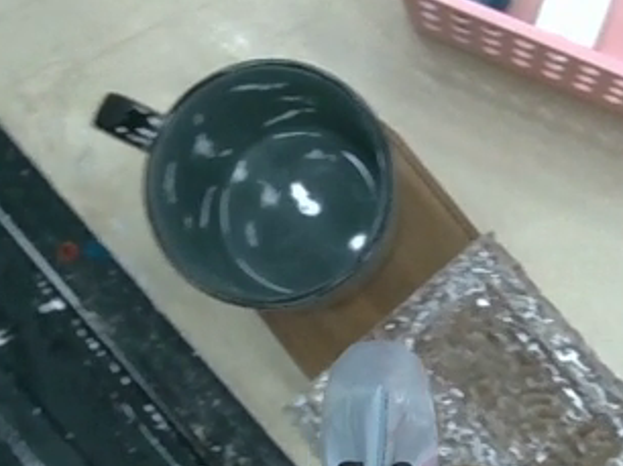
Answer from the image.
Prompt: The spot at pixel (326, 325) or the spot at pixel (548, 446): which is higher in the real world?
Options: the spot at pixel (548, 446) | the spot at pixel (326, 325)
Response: the spot at pixel (548, 446)

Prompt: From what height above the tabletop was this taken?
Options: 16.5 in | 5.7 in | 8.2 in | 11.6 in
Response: 16.5 in

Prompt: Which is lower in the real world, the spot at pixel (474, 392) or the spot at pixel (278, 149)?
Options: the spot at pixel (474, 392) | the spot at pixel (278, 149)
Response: the spot at pixel (278, 149)

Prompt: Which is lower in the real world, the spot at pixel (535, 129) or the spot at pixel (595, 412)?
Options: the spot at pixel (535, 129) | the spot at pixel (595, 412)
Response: the spot at pixel (535, 129)

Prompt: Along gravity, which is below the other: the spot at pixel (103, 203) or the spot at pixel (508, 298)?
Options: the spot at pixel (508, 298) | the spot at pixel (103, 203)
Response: the spot at pixel (103, 203)

